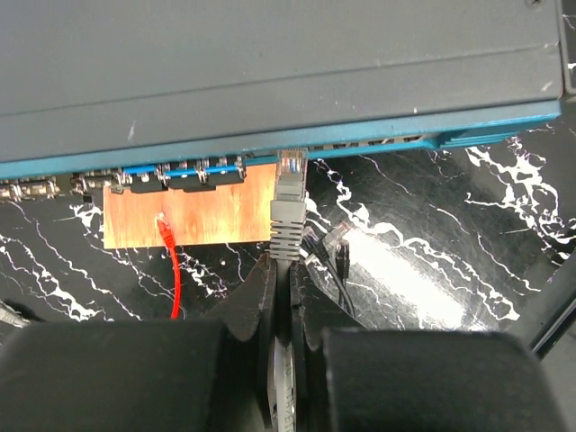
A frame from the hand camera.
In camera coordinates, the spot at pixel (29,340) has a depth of 3.7cm.
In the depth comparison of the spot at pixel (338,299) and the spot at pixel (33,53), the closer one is the spot at pixel (33,53).
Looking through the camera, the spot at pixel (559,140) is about 38.3cm away.
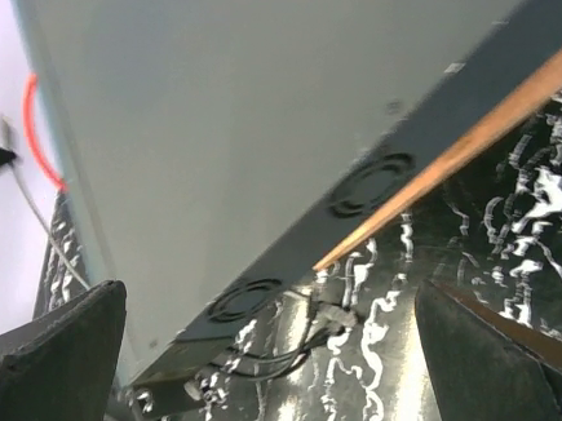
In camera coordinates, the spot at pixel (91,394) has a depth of 11.8cm.
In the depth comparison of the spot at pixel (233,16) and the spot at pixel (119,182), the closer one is the spot at pixel (233,16).
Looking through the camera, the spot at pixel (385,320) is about 48.9cm away.
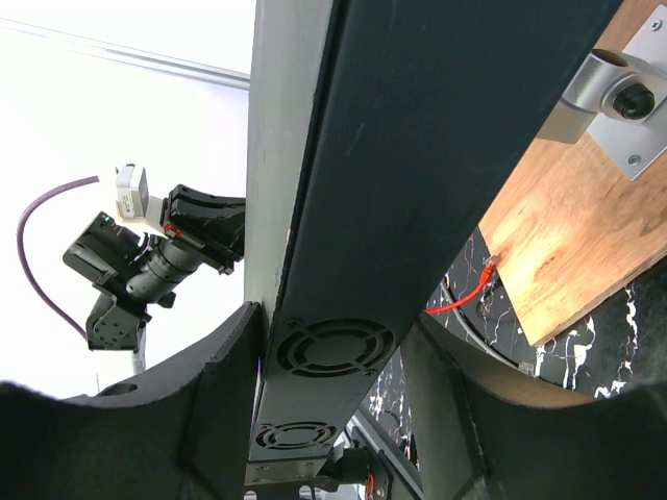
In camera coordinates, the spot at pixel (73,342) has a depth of 90.2cm.
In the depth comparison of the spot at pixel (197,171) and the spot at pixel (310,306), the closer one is the spot at pixel (310,306).
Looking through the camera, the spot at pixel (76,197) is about 85.7cm away.
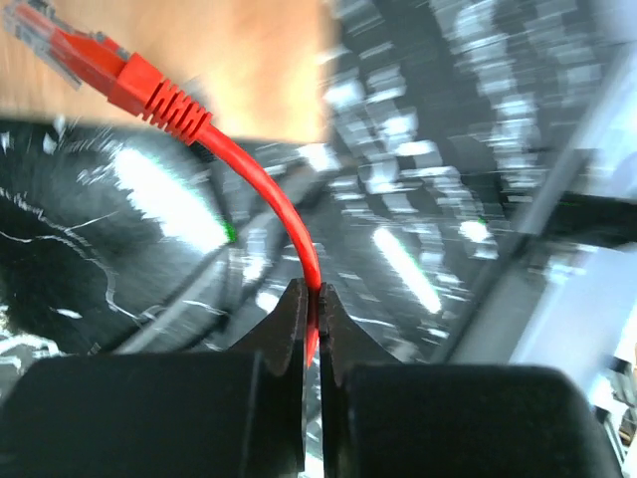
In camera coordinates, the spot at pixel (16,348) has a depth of 19.2cm.
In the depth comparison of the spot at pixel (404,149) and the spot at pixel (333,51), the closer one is the spot at pixel (333,51).
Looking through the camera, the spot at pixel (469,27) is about 35.3cm away.
